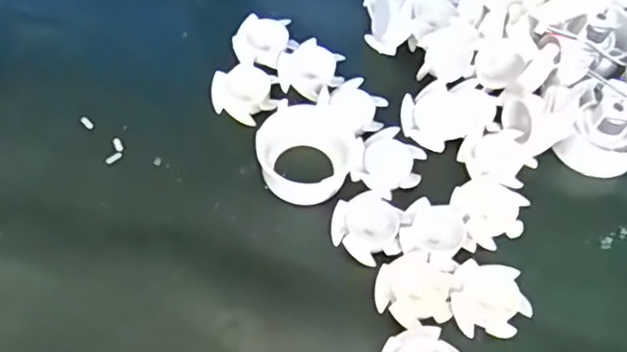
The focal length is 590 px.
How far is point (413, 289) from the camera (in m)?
0.30
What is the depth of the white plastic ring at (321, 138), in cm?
33.3
